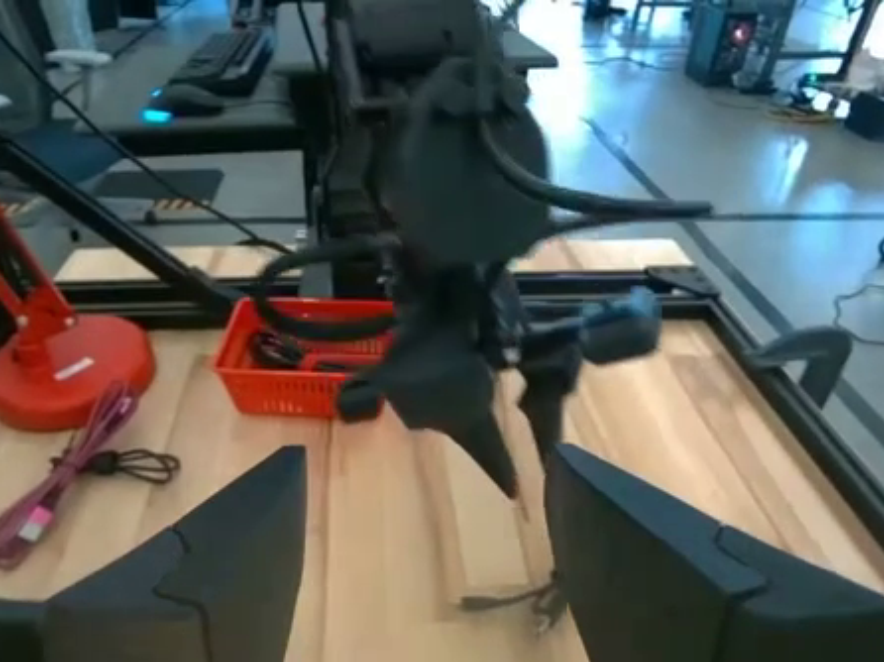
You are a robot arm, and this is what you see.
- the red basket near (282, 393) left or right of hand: Left
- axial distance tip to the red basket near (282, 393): 391 millimeters
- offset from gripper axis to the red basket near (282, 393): Left: 84 millimeters; down: 156 millimeters
